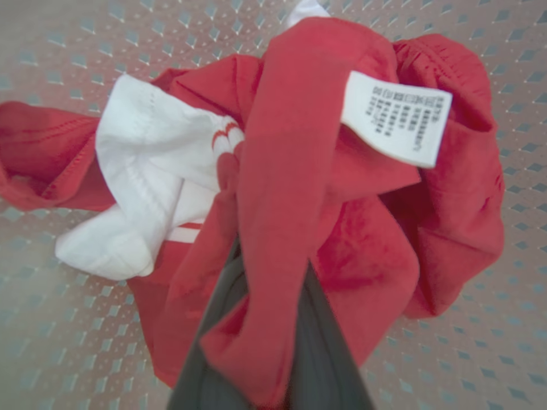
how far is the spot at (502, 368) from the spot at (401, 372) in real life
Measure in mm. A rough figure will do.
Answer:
50mm
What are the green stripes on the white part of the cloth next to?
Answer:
The stripes are red, not green.
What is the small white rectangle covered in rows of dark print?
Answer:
It is a label attached to the fabric.
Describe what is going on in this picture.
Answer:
A gripper with dark fingers is holding part of a crumpled red and white piece of fabric. The rest of the fabric lies bunched up on a pale grey surface with a pattern of small diamond shapes.
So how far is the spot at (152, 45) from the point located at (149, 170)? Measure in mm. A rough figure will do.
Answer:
My estimate is 57mm.
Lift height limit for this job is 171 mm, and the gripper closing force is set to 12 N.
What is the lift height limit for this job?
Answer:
The lift height limit is 171 mm.
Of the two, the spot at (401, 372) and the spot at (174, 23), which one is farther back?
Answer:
The spot at (401, 372) sits farther back.
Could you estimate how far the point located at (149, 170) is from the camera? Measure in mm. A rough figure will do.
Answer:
131mm from the camera.
